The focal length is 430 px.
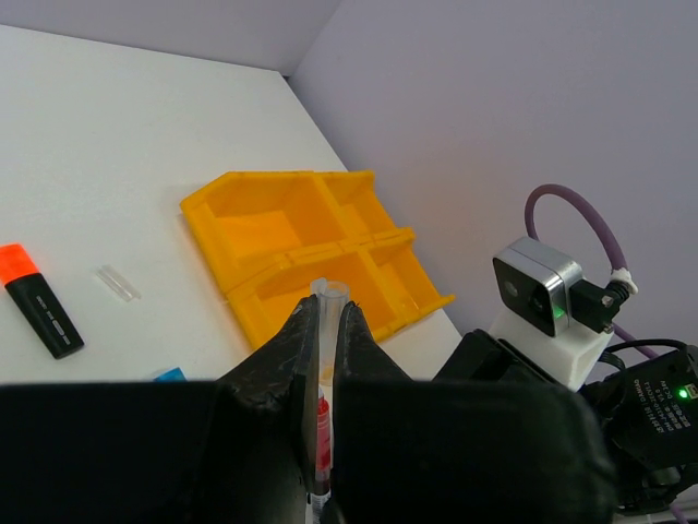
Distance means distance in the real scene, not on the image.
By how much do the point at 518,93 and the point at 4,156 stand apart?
652 millimetres

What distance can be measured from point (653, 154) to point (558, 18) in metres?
0.23

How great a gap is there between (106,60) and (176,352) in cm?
41.0

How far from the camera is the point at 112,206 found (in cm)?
45.1

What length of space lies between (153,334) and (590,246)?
23.68 inches

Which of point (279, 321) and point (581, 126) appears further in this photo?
point (581, 126)

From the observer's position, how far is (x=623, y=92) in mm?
570

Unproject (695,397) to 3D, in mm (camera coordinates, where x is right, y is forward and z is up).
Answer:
(179, 219, -68)

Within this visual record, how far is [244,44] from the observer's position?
2.376 feet

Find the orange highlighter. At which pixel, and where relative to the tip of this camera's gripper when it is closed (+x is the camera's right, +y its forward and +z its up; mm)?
(38,306), offset (-246, 195, -16)

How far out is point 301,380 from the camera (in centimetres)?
8.1

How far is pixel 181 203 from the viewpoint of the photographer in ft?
1.57

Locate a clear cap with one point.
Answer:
(326, 297)

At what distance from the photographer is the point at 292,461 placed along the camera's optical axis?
0.221 feet

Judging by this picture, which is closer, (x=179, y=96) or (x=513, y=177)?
(x=179, y=96)

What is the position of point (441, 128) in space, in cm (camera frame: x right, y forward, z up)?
(15.6, 72.4, 23.3)

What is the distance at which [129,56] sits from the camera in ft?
1.94

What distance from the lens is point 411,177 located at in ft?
2.55

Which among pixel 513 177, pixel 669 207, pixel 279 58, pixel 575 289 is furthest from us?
pixel 279 58
